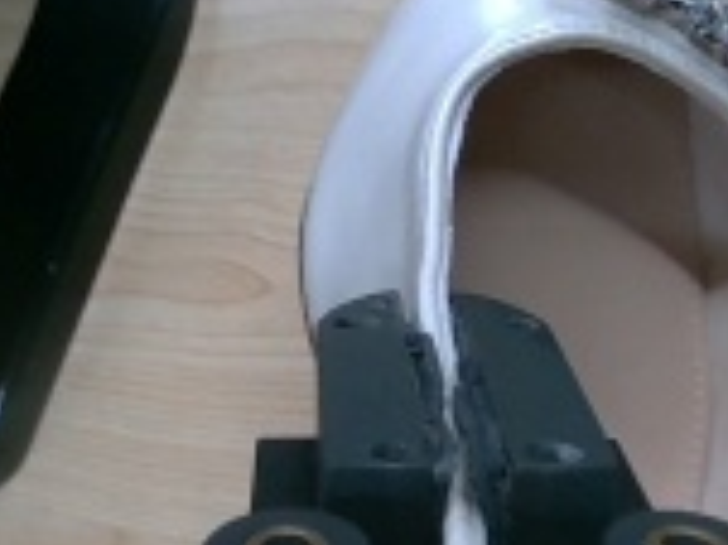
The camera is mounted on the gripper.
the white shoe at pixel (667, 161) distance from lens - 16.9 cm
distance camera to the point at (132, 272) - 23.2 cm
the point at (494, 204) camera depth - 16.8 cm
the point at (662, 12) depth (from camera) - 14.5 cm
the point at (248, 262) range from camera - 22.4 cm
